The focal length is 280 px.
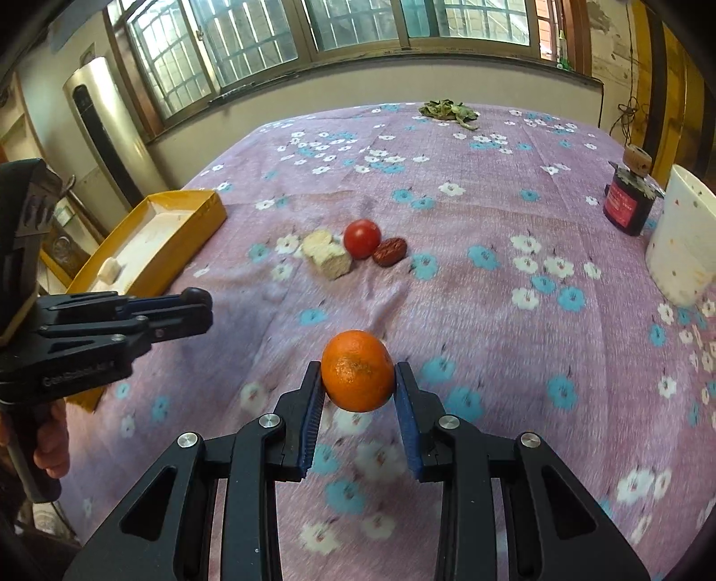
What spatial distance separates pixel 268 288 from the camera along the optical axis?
0.220 metres

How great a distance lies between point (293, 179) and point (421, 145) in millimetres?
187

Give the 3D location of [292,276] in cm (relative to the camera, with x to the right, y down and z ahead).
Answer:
(-5.1, -1.8, 22.1)

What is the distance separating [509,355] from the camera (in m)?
0.146

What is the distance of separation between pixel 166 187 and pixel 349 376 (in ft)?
7.082

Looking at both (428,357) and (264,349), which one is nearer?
(428,357)

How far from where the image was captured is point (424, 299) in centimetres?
18.3

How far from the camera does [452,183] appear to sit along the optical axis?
263 mm

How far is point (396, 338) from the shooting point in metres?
0.170

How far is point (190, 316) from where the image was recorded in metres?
0.143

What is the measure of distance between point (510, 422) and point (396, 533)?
0.279 ft

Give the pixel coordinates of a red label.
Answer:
(629, 204)

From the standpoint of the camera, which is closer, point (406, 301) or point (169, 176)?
point (406, 301)

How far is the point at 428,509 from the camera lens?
0.344 feet

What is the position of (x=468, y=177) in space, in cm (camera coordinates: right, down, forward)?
(12.6, -13.5, 26.8)

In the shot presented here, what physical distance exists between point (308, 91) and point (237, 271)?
123.8 centimetres

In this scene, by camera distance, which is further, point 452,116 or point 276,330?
point 452,116

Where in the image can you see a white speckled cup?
(683, 250)

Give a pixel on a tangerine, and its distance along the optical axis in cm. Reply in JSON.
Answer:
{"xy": [358, 370], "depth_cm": 10.2}

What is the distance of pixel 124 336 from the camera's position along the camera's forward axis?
9.2cm
